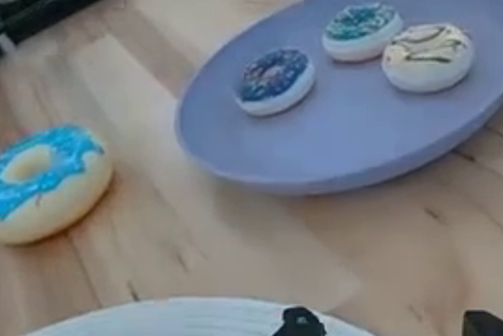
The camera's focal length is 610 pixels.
Suppose the lens faces north horizontally: is the lavender plate near (365, 130) more to the west or east of the image centre?
[1] east
[2] west
1
Which of the blue-iced donut near (40, 186) or the cream donut near (428, 53) has the larger y coordinate if y increases upward in the image?
[1] the cream donut
[2] the blue-iced donut
1
Which way, right or left in the image, would the blue-iced donut near (40, 186) be shoved if the cream donut near (428, 53) were pushed straight into it?
[1] left
[2] right
1
A card covers exactly one half of the image, left or right. Which half must it be if the blue-iced donut near (40, 186) is showing?
[1] left
[2] right
2
Which image half, left or right, should the arm drop a lid in so it is on the other side from the cream donut near (428, 53)?
[1] left
[2] right
1
